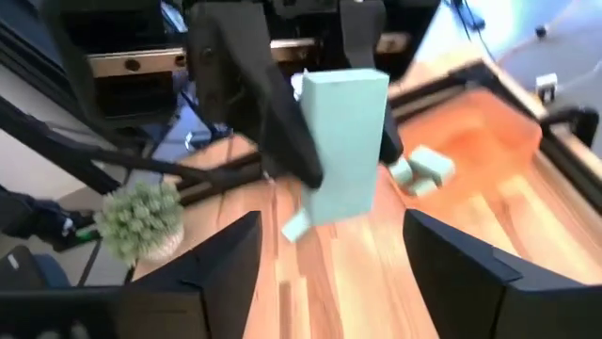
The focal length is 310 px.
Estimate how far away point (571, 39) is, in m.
1.665
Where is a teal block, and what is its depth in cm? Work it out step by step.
Pixel: (431, 165)
Opposite edges: (412, 153), (450, 175)
Span in the image = sqrt((450 - 412)^2 + (175 - 153)^2) = 44 px
Real span ≈ 6.5 cm
Depth = focal length * real span / span in the image = 310 * 6.5 / 44 = 45.8 cm
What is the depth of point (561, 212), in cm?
36.2
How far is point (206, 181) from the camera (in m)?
0.610
